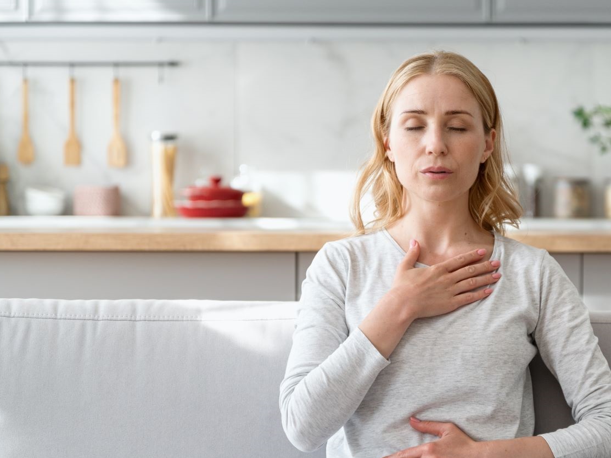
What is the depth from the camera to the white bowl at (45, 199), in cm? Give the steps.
Opposite edges: (24, 200), (66, 200)
Actual size parallel to the image plane ≈ 15.9 cm
Apparent size = 66 - 24 = 42 px
Focal length ≈ 930 px
Depth = focal length × actual size / apparent size = 930 × 15.9 / 42 = 352.1 cm
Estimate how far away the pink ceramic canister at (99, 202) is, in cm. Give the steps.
Opposite edges: (73, 200), (119, 200)
Actual size parallel to the image plane ≈ 17.8 cm
Apparent size = 119 - 73 = 46 px
Depth = focal length × actual size / apparent size = 930 × 17.8 / 46 = 359.9 cm
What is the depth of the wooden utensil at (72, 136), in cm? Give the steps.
Opposite edges: (72, 75), (71, 166)
Actual size parallel to the image plane ≈ 35.4 cm
Apparent size = √((72 - 71)² + (166 - 75)²) = 91 px
Depth = focal length × actual size / apparent size = 930 × 35.4 / 91 = 361.8 cm
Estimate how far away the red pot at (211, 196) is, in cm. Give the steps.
Opposite edges: (177, 208), (247, 207)
Actual size parallel to the image plane ≈ 25.3 cm
Apparent size = √((247 - 177)² + (208 - 207)²) = 70 px
Depth = focal length × actual size / apparent size = 930 × 25.3 / 70 = 336.1 cm
